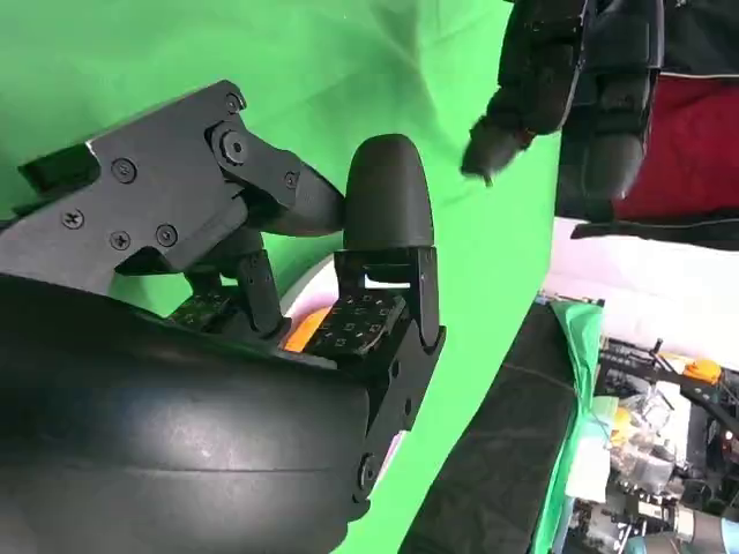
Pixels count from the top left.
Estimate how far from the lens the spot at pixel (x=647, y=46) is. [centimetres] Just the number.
23.1
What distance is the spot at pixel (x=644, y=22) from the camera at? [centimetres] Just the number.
22.9
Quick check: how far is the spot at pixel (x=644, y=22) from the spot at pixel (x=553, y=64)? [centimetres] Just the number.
5.2
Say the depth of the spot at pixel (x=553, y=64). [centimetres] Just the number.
22.9
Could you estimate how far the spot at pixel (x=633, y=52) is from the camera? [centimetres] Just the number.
23.4
